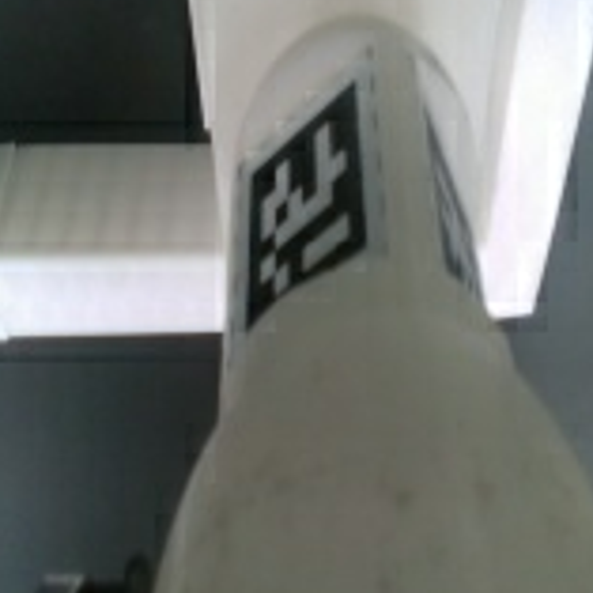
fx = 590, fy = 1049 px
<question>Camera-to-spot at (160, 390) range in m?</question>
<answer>about 0.259 metres</answer>
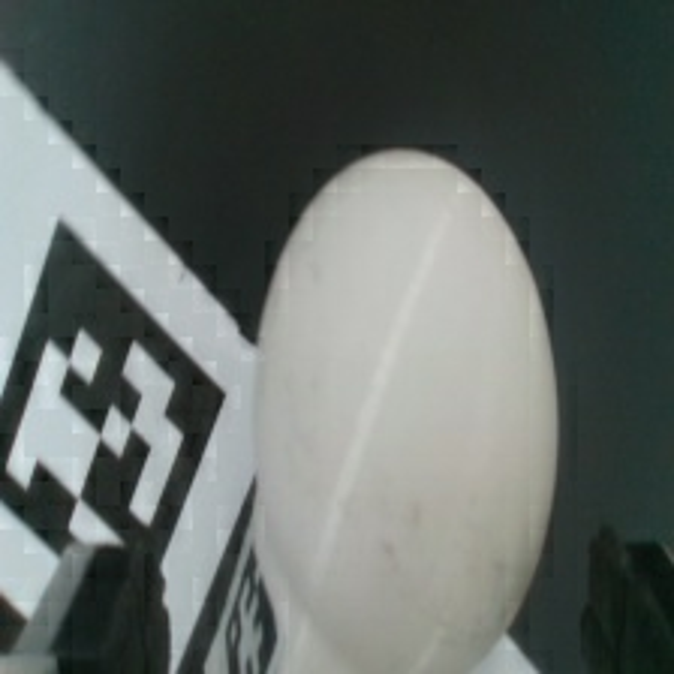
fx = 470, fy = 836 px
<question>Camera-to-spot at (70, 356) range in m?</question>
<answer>about 0.124 metres</answer>
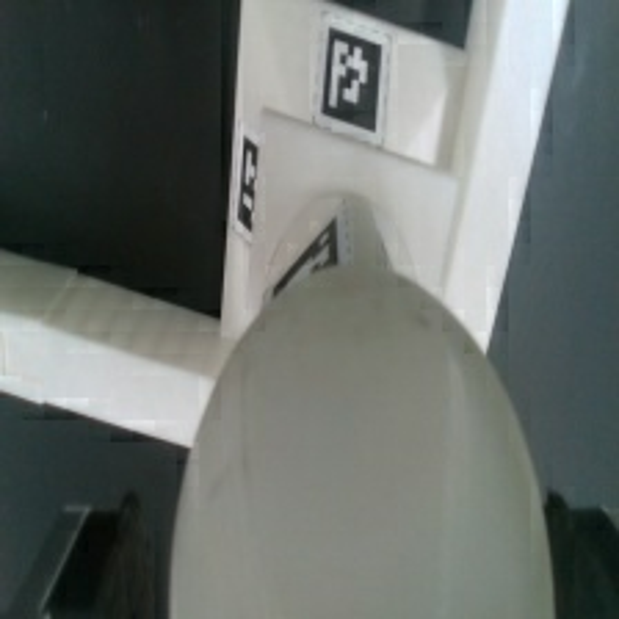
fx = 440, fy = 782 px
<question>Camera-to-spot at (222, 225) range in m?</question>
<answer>about 0.190 metres</answer>
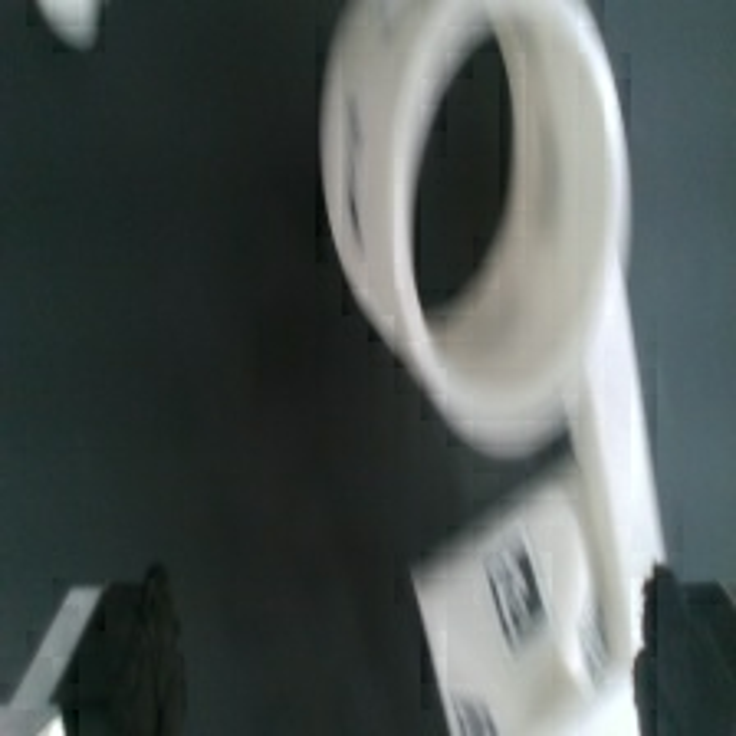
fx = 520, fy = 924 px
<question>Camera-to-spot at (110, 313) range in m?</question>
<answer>about 0.219 metres</answer>
